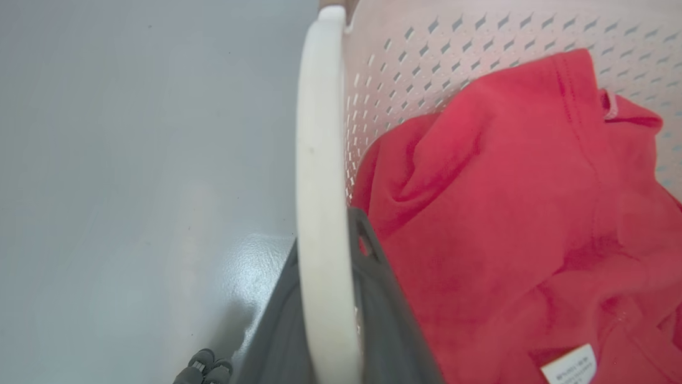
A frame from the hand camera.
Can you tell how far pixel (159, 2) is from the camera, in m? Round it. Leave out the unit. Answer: 0.39
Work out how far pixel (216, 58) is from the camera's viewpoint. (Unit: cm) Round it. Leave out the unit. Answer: 40
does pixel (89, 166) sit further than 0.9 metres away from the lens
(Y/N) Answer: N
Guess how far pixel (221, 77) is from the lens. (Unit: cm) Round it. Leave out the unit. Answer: 40
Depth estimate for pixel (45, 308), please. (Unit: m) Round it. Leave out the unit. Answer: 0.35
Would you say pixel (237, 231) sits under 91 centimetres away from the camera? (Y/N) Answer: Y
